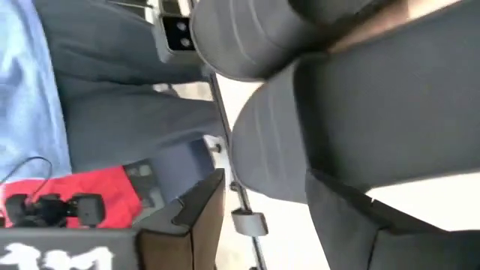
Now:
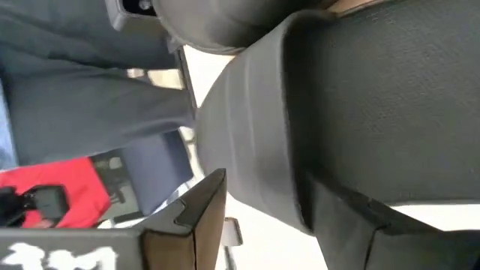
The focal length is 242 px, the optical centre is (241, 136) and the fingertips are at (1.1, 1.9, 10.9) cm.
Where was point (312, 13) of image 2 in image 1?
[315, 57]
